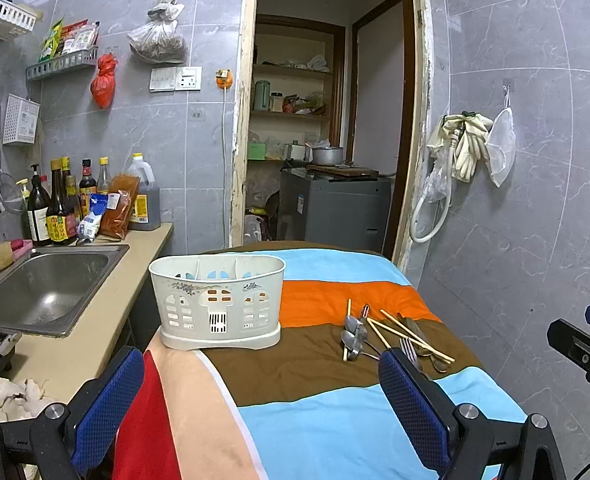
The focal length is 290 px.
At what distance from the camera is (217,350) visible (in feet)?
1.28

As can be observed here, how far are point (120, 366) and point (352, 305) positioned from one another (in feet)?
1.68

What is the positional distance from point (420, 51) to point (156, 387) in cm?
137.4

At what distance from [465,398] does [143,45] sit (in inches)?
44.09

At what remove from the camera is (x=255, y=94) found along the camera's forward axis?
79.95 inches

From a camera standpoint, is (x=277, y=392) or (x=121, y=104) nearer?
(x=277, y=392)

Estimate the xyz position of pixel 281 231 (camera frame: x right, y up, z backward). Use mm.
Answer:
(-89, 55, -1882)

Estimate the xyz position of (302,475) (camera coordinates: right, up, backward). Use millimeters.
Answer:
(15, -228, -219)

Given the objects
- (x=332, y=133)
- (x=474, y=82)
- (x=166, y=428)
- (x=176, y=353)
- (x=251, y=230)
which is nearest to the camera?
(x=166, y=428)

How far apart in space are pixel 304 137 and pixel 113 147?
1.70 m

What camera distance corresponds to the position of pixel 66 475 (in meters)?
0.03

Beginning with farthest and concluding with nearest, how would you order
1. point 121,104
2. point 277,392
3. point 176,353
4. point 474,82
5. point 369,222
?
point 369,222
point 474,82
point 121,104
point 176,353
point 277,392

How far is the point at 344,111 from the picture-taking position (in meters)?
2.10

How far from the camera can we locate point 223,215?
995 mm

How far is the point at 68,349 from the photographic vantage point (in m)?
0.32

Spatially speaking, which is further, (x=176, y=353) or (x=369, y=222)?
(x=369, y=222)

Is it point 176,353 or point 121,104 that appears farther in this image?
point 121,104

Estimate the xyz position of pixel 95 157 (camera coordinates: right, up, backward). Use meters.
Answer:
(-0.674, 0.303, -0.808)

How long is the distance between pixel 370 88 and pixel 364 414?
1.93 m

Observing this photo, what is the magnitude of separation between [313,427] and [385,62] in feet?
6.14

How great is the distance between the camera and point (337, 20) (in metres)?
1.84

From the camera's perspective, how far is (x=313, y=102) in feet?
7.10

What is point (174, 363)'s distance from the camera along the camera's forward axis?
0.36m
